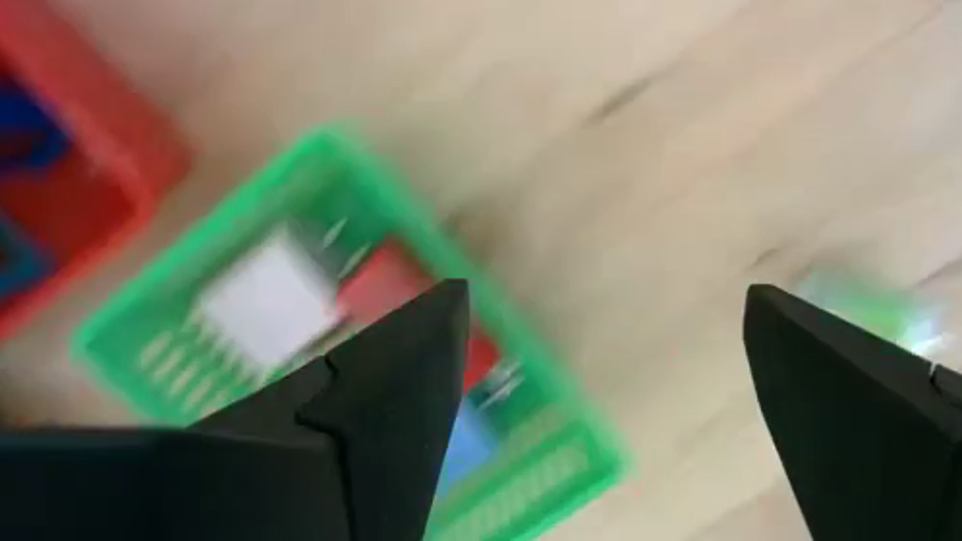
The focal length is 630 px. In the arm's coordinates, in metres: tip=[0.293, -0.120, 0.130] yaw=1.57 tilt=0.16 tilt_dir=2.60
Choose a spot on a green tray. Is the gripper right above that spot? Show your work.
Green tray: pixel (161, 360)
Spot straight below the gripper: (543, 175)
Gap right in the picture: about -0.134 m
Gap up in the picture: about -0.055 m
Picture right, in the arm's axes = (cos(yaw), sin(yaw)) = (cos(1.57), sin(1.57)) = (0.001, 1.000)
Picture up, in the arm's axes = (-sin(yaw), cos(yaw)) = (-1.000, 0.001)
Move = gap right * picture right + gap up * picture up = -0.134 * (0.001, 1.000) + (-0.055) * (-1.000, 0.001) = (0.055, -0.134) m
Target = tip + move = (0.293, -0.120) + (0.055, -0.134) = (0.348, -0.254) m
Distance to move = sqrt(0.055^2 + (-0.134)^2) = 0.145 m
Lined up (within 0.02 m)? 0.145 >= 0.02, so no
